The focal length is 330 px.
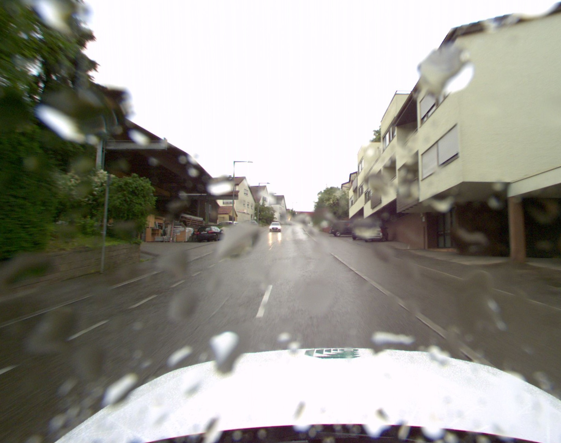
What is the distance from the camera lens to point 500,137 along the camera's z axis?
10.8 m

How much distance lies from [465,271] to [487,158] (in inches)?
171

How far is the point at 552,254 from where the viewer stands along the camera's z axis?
11.1 meters

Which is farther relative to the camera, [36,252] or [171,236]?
[171,236]

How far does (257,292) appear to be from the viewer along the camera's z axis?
7.94 metres

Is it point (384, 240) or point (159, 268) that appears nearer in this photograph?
point (159, 268)

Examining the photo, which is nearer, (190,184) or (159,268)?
(159,268)

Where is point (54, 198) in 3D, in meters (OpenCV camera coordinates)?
(-5.51, -0.56, 9.18)

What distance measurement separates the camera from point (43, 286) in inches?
360

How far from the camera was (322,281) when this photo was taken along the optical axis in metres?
9.13

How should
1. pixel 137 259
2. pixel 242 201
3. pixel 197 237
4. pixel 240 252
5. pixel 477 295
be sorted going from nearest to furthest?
pixel 477 295
pixel 137 259
pixel 240 252
pixel 197 237
pixel 242 201

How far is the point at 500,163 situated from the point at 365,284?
7119 mm

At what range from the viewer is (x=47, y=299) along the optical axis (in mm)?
7920

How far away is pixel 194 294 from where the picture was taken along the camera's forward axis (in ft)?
26.4

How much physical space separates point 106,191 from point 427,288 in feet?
33.7

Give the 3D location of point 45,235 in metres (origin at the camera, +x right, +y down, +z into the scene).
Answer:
(-5.60, 0.33, 8.98)

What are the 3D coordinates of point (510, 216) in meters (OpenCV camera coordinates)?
(8.21, -0.18, 10.69)

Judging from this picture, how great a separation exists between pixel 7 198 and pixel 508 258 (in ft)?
50.2

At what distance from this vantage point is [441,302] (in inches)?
230

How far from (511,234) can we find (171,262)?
1347cm

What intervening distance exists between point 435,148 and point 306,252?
8605 mm

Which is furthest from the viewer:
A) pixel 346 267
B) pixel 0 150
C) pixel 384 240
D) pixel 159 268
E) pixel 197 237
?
pixel 197 237

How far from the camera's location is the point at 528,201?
12.5 meters
